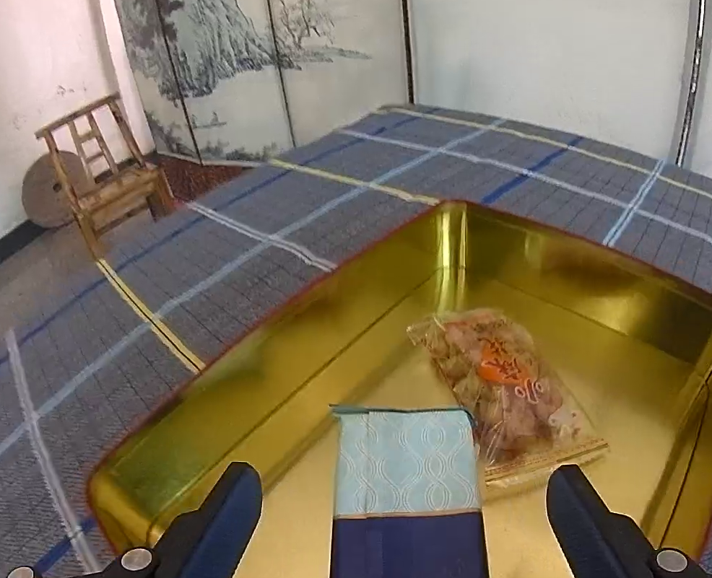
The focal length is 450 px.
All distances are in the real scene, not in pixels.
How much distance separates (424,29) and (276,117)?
0.625 meters

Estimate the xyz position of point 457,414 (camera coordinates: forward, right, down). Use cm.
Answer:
(17.0, 4.0, 5.0)

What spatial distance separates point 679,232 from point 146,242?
46.0 cm

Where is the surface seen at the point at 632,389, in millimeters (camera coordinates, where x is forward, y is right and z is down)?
(183, 135, 46)

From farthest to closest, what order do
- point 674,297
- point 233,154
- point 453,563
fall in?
point 233,154 → point 674,297 → point 453,563

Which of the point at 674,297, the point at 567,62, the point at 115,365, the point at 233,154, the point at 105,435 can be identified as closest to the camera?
the point at 674,297

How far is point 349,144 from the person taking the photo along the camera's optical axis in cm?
50.0

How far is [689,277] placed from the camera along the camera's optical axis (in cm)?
24.6

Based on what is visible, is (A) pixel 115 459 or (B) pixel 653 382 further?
(B) pixel 653 382

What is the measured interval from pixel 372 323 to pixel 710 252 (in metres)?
0.272

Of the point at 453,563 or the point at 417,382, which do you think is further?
the point at 417,382

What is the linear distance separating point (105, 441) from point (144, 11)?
5.476 feet

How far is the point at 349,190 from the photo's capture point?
0.393 metres

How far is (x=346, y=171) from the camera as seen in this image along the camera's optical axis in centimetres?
43.3

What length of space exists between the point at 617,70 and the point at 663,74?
0.071 m

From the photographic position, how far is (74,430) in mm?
211

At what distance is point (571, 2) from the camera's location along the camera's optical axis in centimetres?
50.2

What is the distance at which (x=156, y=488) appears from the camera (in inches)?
6.26

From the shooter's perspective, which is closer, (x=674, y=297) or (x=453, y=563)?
(x=453, y=563)

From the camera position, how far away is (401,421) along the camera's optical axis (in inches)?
6.71

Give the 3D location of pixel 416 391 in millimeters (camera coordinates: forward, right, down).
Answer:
(205, 28, 48)

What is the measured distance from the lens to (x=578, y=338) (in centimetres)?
21.5

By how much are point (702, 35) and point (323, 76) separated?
0.812m
